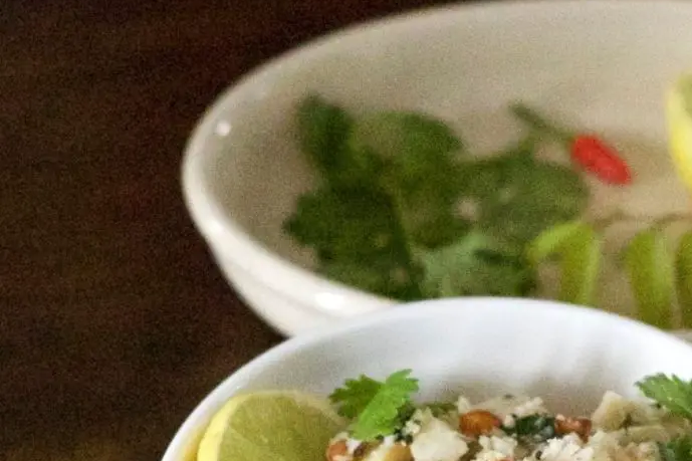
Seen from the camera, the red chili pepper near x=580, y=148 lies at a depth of 42.6 cm.
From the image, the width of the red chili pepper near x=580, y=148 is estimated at 0.7 cm.
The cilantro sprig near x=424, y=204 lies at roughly 40.4 cm from the camera.
